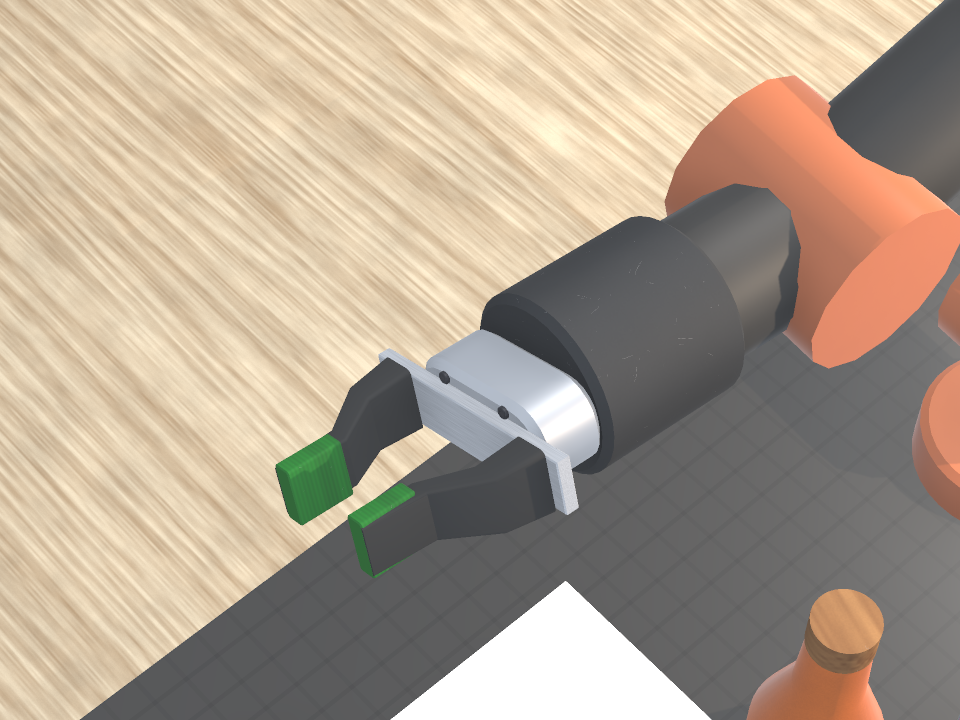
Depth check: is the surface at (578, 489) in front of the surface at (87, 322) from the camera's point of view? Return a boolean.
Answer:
true
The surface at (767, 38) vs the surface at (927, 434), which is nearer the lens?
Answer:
the surface at (927, 434)
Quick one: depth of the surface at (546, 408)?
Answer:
about 78 cm
